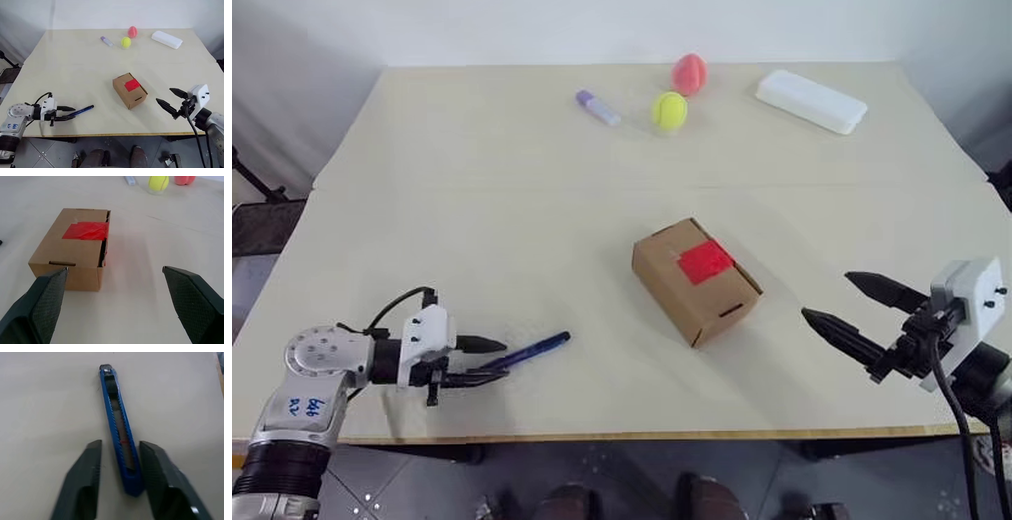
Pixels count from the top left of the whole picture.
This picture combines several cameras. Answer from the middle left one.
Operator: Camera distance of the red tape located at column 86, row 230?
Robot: approximately 20.9 centimeters
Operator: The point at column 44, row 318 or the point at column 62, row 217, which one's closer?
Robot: the point at column 44, row 318
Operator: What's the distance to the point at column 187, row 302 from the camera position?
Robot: approximately 7.2 centimeters
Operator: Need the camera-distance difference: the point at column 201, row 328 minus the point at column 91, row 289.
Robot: approximately -13.1 centimeters
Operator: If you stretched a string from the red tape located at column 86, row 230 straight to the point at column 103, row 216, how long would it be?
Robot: approximately 5.3 centimeters
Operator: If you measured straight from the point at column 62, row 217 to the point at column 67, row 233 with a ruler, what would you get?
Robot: approximately 5.7 centimeters
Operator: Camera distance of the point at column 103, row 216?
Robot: approximately 24.3 centimeters
